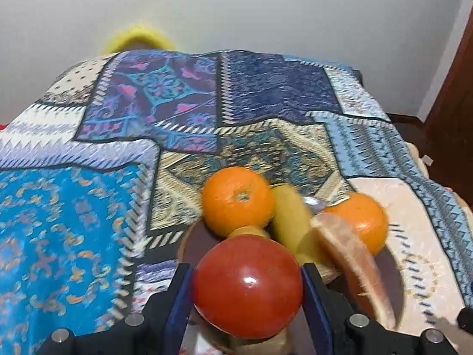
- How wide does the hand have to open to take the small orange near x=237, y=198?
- 0.059 m
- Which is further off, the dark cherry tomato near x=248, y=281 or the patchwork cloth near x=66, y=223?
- the patchwork cloth
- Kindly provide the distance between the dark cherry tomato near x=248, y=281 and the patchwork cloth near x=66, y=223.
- 0.199 m
